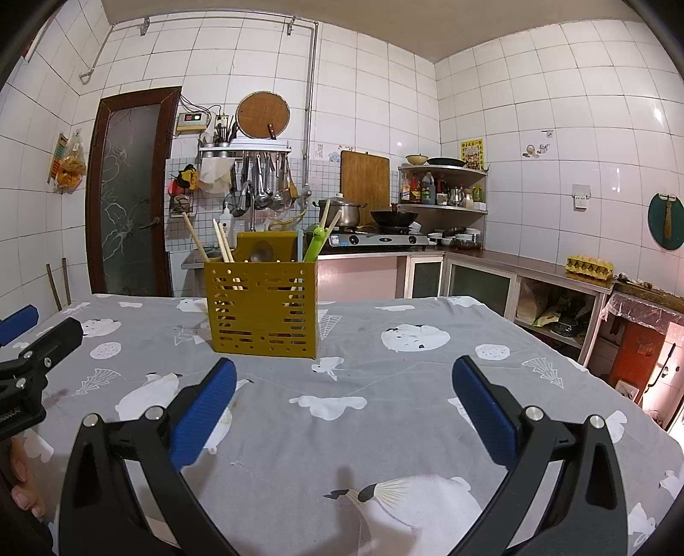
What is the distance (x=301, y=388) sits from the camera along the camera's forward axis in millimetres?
277

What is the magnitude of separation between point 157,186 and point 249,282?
1545mm

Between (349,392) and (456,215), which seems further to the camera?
(456,215)

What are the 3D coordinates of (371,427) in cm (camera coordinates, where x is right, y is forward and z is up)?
(2.6, 21.7, -13.7)

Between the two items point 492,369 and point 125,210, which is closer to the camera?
point 492,369

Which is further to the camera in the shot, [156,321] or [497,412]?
[156,321]

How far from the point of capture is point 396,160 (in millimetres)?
2019

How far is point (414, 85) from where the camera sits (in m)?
1.94

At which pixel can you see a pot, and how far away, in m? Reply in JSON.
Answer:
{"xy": [350, 220], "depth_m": 1.492}

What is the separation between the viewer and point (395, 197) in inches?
82.06

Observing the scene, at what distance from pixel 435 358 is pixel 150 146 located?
74.38 inches

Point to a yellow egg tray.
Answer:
(590, 267)

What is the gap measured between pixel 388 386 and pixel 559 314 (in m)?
1.36

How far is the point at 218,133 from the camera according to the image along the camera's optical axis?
132.6 cm

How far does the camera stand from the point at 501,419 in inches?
2.47

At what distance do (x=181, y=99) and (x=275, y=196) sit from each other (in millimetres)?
1004

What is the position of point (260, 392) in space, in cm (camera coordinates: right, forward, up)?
(-9.0, 26.2, -12.3)

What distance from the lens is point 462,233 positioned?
2.02 metres

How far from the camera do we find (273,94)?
1.44 meters
